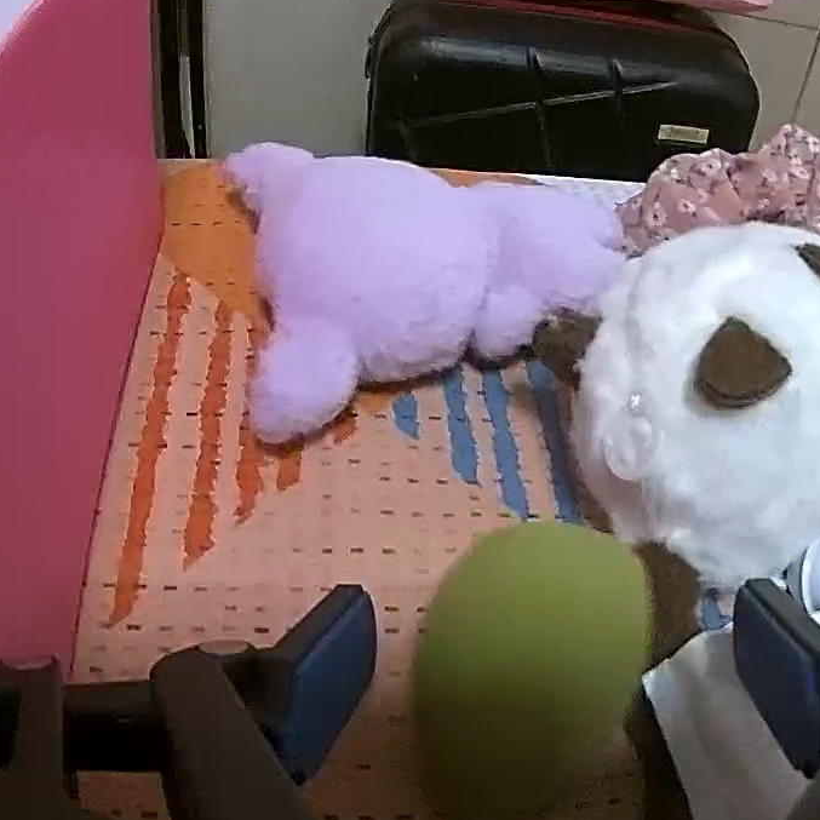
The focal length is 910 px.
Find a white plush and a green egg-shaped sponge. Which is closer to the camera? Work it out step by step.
White plush: at (747, 397), depth ≈ 16.3 cm
Green egg-shaped sponge: at (528, 676), depth ≈ 13.9 cm
Depths: 13.9 < 16.3
Answer: green egg-shaped sponge
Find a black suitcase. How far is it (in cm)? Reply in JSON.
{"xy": [555, 69], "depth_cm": 73.1}
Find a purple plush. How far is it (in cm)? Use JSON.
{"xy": [390, 276], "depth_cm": 20.6}
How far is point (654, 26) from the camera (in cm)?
78.3
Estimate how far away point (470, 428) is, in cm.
21.8
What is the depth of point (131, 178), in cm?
20.0
